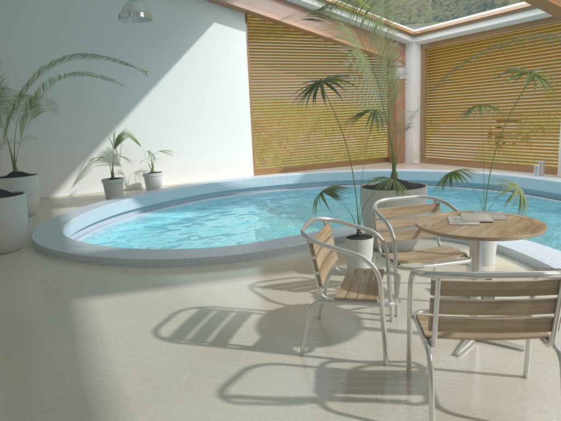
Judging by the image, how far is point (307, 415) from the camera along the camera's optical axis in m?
2.27

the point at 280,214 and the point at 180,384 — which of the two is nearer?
the point at 180,384

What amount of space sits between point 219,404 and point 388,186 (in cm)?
295

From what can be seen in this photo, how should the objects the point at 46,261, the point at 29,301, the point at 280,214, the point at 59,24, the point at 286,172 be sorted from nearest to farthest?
the point at 29,301
the point at 46,261
the point at 280,214
the point at 59,24
the point at 286,172

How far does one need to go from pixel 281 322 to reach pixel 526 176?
7477 millimetres

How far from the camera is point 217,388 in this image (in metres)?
2.53

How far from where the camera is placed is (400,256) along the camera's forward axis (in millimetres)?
3447

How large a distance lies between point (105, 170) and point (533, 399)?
9.22m

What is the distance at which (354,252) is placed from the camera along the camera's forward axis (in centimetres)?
261

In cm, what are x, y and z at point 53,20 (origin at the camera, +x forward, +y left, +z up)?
(917, 428, 359)

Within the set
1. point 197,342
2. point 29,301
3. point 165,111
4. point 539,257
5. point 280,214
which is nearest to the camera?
point 197,342

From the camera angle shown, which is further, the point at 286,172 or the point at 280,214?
the point at 286,172

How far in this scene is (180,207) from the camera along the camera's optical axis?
30.8 ft

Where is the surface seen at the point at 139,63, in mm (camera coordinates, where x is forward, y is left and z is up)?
(9980, 2887, 3022)

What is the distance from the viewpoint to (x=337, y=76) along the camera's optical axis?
3.76 meters

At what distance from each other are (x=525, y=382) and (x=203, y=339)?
185cm

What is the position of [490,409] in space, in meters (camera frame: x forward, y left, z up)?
(2.25, -0.97, -0.92)

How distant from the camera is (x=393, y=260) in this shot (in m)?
3.27

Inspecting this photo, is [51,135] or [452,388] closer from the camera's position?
[452,388]

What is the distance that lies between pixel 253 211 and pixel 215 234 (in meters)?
1.70

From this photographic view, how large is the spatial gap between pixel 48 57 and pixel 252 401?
892 cm

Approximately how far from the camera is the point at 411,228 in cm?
467

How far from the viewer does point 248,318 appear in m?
3.40
